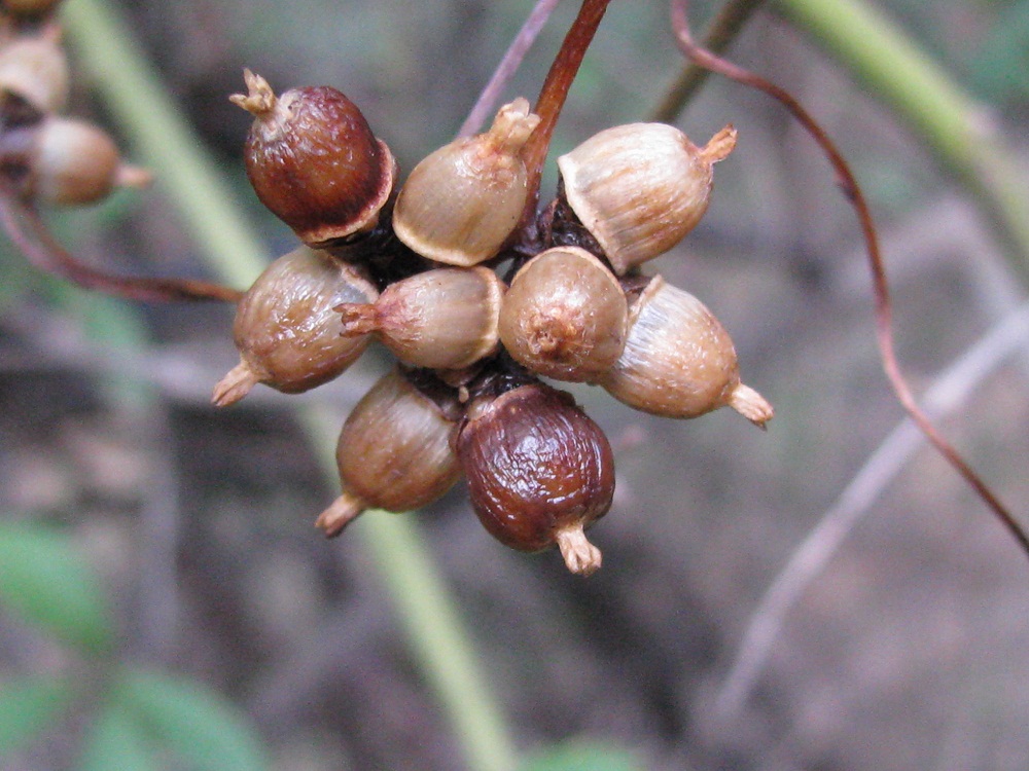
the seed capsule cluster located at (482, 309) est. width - 24 millimeters
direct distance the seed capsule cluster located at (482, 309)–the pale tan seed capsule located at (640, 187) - 8 millimeters
